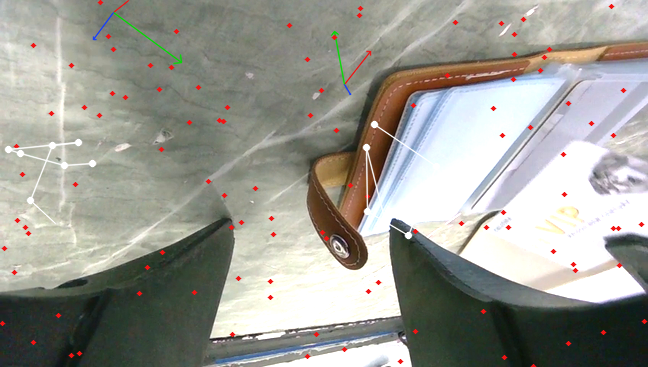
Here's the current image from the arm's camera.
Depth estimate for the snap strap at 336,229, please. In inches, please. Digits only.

4.9

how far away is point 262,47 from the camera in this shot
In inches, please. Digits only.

3.5

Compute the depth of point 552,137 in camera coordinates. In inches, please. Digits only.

5.9

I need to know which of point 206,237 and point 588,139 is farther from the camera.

point 588,139

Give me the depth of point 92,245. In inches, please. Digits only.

5.3

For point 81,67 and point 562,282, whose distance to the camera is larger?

point 562,282

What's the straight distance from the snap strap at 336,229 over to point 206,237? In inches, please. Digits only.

1.8

